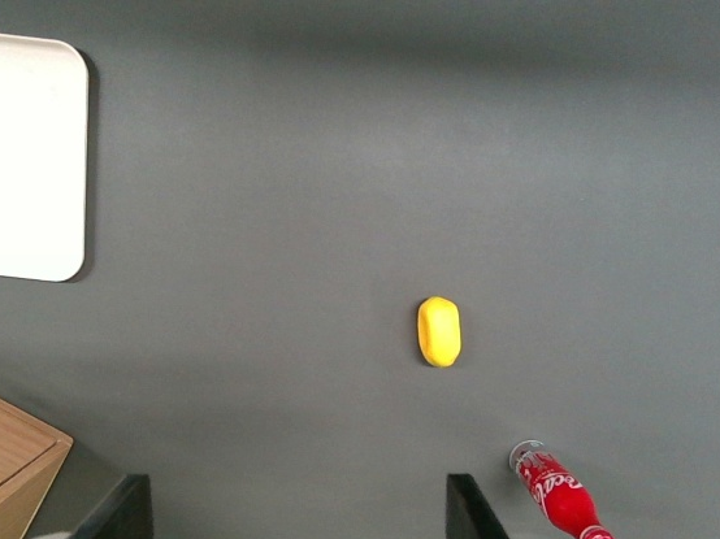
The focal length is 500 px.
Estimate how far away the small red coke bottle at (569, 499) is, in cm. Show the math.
Real size ≈ 4.9 cm
Edge pixels: (549, 519), (583, 487)
Size in pixels = sqrt((583 - 549)^2 + (519 - 487)^2) = 47 px
Distance from the camera = focal length * real size / size in pixels = 500 * 4.9 / 47 = 52.1 cm
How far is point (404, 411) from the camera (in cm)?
62.4
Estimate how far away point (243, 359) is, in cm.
61.2
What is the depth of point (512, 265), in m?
0.591
